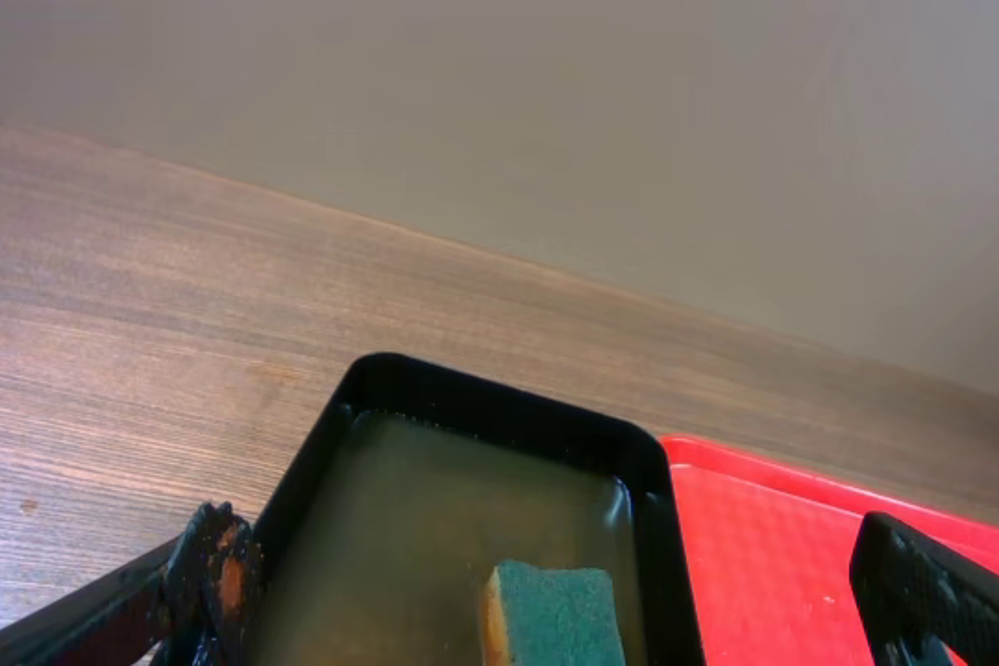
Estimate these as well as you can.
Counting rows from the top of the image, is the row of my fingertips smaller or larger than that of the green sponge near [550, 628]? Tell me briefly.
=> The row number is smaller for the fingertips.
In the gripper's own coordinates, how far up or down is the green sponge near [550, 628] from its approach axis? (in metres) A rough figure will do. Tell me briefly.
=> Shift 0.14 m down.
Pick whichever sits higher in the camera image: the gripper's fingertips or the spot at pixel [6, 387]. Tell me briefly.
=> The spot at pixel [6, 387] is higher in the camera image.
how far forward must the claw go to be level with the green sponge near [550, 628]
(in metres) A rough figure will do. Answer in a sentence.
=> Along the gripper's pointing direction, the green sponge near [550, 628] lies ahead of the fingertips by 0.10 m.
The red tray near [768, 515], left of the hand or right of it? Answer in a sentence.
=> To grasp the red tray near [768, 515], the jaws have to slide right.
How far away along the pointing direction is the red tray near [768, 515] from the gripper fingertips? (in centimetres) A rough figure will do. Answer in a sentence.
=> The remaining forward travel before the fingers are even with the red tray near [768, 515] is 23 cm.
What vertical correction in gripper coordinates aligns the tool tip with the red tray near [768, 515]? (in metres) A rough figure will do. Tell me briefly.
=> Go 0.21 m down.
